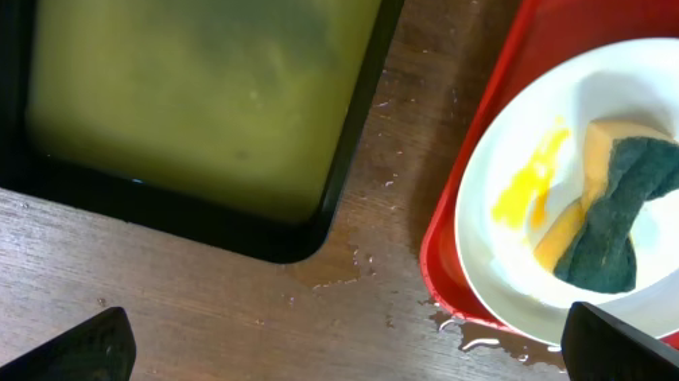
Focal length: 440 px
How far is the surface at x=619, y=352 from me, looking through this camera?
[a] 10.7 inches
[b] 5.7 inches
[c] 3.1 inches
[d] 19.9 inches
c
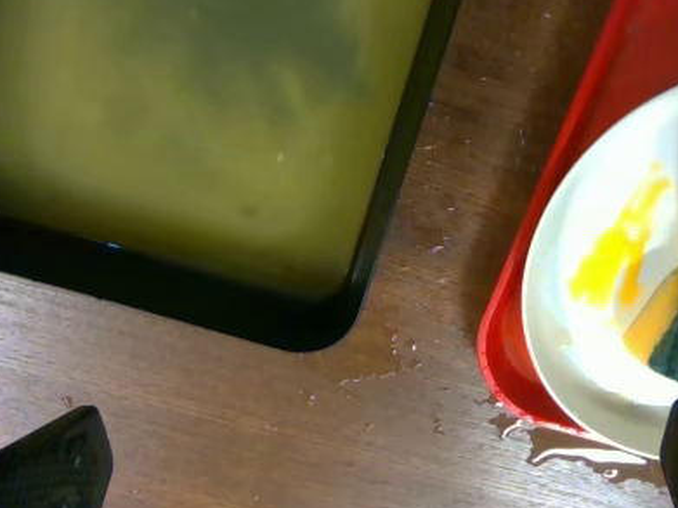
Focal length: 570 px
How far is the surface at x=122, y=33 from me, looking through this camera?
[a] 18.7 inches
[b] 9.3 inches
b
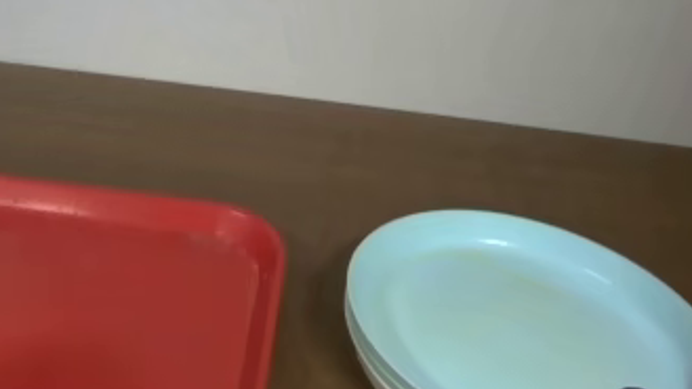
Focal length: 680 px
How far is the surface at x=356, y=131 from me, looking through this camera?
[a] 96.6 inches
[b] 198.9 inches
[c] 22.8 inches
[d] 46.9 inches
c
